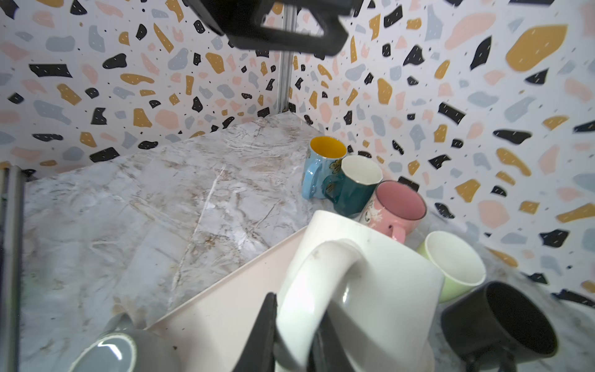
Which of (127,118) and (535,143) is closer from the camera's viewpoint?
(535,143)

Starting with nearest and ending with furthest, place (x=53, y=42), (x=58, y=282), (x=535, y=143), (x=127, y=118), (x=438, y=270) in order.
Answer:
1. (x=438, y=270)
2. (x=58, y=282)
3. (x=535, y=143)
4. (x=53, y=42)
5. (x=127, y=118)

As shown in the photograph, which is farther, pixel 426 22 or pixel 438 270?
pixel 426 22

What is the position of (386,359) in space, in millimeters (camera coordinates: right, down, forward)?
(41, 71, 90)

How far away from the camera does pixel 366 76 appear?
560 millimetres

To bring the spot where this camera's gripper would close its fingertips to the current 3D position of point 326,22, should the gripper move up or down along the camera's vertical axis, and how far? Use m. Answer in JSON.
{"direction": "up", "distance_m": 0.146}

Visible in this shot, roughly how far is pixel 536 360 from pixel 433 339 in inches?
4.28

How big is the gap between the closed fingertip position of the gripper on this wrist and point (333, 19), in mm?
155

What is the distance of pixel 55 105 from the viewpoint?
446 millimetres

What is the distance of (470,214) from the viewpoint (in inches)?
19.25

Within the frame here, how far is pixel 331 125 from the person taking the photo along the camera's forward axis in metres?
0.710

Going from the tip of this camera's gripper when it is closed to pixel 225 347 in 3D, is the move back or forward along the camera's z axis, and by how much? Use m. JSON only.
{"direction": "forward", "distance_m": 0.187}

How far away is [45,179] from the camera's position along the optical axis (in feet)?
1.448

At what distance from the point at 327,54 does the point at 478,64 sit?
0.437 m

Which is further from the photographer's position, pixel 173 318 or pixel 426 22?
pixel 426 22

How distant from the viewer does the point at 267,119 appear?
73.4 cm

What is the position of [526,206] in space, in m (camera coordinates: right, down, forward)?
(0.461, 0.042, 0.412)

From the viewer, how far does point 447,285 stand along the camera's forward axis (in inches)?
11.51

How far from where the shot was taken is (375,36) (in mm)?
511

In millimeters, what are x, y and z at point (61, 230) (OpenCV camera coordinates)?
(-407, 77, 367)

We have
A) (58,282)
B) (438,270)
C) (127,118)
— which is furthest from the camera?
(127,118)

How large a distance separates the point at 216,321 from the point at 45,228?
35.0 centimetres

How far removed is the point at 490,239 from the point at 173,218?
691mm

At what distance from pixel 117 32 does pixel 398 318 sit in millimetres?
663

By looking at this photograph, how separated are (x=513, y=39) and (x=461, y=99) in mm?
105

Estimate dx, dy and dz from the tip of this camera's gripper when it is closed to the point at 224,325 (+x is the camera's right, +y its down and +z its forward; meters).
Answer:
(-0.096, 0.138, 0.203)

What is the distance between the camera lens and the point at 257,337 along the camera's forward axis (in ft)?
0.213
